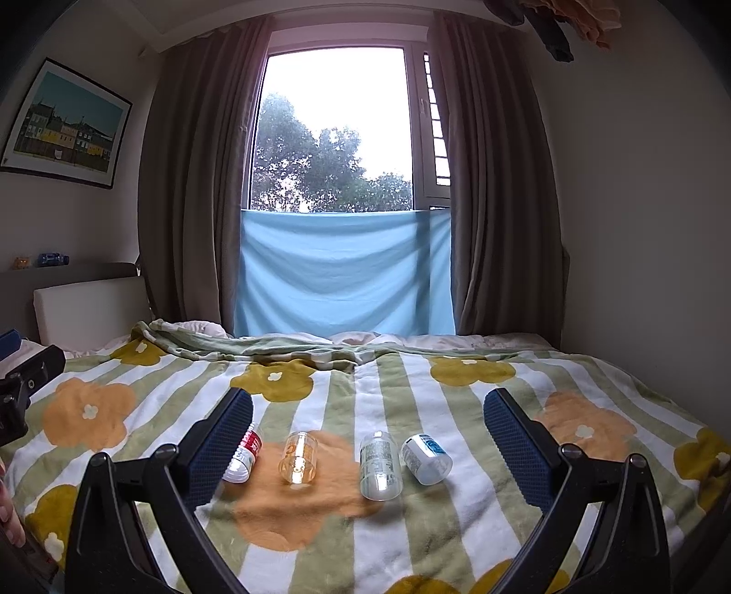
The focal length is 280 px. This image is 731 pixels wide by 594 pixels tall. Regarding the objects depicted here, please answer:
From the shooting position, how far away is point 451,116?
3.550 ft

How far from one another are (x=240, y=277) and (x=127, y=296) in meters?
0.606

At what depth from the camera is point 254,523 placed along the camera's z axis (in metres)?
0.283

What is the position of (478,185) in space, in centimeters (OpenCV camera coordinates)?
(50.3, -57.6, 111.4)

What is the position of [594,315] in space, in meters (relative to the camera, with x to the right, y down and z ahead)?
(0.982, 0.010, 0.927)

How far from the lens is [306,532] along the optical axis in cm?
28.1

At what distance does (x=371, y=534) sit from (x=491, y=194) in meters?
1.283

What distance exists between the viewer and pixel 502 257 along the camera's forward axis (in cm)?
117.7

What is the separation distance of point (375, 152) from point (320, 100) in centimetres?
45.7

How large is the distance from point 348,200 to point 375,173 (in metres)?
0.204

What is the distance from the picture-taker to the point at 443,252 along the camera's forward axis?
1.353 meters

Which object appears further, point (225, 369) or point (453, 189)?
point (453, 189)

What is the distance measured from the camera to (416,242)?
135.6cm

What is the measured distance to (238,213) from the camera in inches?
45.89

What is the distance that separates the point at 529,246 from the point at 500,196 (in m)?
0.279

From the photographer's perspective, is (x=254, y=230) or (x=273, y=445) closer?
(x=273, y=445)

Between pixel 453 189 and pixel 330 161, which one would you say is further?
pixel 330 161

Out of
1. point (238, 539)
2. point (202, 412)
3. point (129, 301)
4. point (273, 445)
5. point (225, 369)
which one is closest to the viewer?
point (238, 539)

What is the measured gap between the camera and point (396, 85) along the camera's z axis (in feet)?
4.022

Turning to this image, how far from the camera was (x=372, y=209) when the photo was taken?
1.353m

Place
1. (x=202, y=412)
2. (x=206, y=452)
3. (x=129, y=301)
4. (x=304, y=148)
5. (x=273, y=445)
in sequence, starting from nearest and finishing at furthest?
(x=206, y=452)
(x=273, y=445)
(x=202, y=412)
(x=129, y=301)
(x=304, y=148)

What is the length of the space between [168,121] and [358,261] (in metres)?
1.311

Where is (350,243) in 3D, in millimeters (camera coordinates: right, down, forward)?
(-77, -329, 1323)
